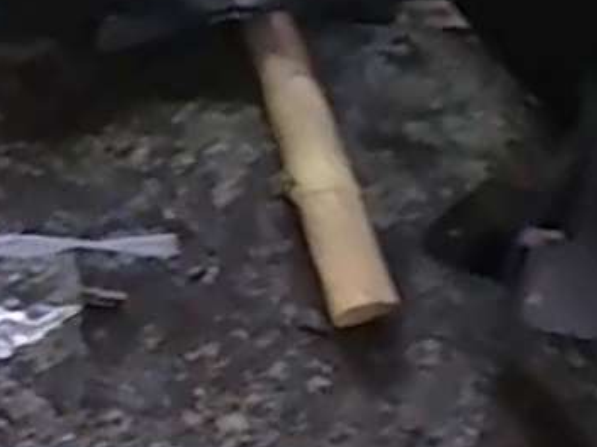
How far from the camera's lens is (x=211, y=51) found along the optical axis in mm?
478

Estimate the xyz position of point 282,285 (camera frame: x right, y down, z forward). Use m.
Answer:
(-0.006, 0.025, 0.437)

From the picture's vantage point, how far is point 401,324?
43.1 centimetres

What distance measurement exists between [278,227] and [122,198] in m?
0.066

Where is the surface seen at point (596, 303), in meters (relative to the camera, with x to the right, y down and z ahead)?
(0.091, 0.025, 0.331)

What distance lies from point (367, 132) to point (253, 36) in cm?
6.4

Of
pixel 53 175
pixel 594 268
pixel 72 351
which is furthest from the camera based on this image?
pixel 53 175

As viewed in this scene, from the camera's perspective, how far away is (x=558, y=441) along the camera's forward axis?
1.344 feet

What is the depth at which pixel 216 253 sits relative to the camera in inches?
17.42

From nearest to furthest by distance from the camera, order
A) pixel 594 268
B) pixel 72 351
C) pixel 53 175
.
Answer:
pixel 594 268
pixel 72 351
pixel 53 175

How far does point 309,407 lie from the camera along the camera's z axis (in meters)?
0.412

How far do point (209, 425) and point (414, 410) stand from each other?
0.078 meters

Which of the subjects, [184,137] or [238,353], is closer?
[238,353]

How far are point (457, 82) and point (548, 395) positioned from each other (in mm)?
155

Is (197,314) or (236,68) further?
(236,68)

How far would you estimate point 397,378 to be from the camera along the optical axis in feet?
1.375

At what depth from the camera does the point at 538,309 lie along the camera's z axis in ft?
1.056

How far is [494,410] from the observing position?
0.414 meters

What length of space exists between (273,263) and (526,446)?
4.80 inches

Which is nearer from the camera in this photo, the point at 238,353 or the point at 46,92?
the point at 238,353

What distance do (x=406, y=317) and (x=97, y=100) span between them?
0.536ft

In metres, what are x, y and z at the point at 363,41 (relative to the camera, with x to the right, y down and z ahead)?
(0.029, -0.082, 0.492)

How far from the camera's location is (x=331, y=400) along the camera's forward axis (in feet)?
1.357
